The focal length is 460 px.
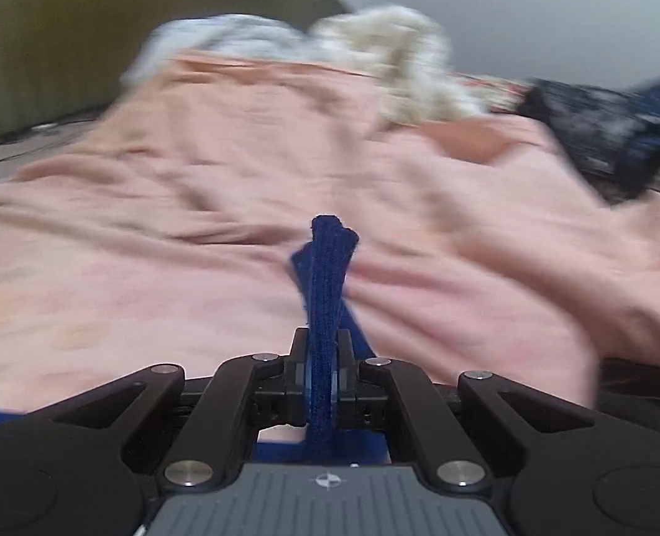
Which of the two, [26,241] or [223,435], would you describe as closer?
[223,435]

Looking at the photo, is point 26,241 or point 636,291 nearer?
point 636,291

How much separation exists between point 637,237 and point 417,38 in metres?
0.505

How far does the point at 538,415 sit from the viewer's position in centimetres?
7.7

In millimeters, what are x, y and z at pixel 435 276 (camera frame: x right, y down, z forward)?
(63, 5, 275)

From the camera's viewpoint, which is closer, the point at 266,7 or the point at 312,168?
the point at 312,168

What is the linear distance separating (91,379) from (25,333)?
0.318 feet

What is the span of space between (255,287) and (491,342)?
0.156 m

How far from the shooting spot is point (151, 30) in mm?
1367

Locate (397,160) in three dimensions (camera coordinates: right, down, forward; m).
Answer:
(0.060, -0.095, 0.404)

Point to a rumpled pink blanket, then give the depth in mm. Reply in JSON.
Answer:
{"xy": [332, 161], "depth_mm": 475}

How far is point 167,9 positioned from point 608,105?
145.5cm

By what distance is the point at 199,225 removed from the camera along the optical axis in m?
0.383

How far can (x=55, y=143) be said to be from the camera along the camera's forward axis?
106.0cm

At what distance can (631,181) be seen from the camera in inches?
16.12

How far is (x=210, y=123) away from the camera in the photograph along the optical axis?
0.576 metres

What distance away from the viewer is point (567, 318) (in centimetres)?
24.4

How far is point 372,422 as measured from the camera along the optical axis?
0.095 m
